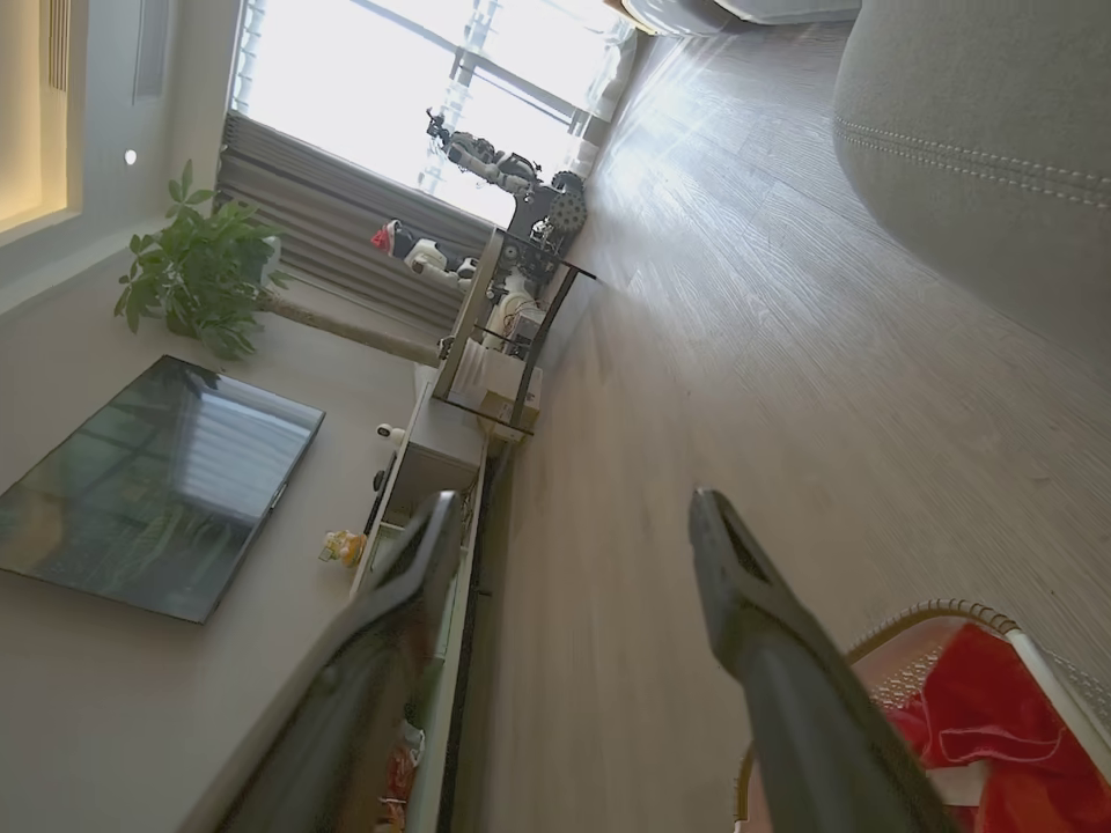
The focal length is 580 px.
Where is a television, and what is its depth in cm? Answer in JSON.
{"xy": [139, 485], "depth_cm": 210.5}
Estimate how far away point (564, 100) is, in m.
3.401
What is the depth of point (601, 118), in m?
3.277
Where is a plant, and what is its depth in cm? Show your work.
Position in the image: (197, 272)
Edges: (133, 235), (264, 285)
Apparent size = sqrt((264 - 133)^2 + (285 - 235)^2) = 140 px
True size: about 71.8 cm
Depth = focal length * true size / apparent size = 580 * 71.8 / 140 = 297.5 cm
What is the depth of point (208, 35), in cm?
323.4
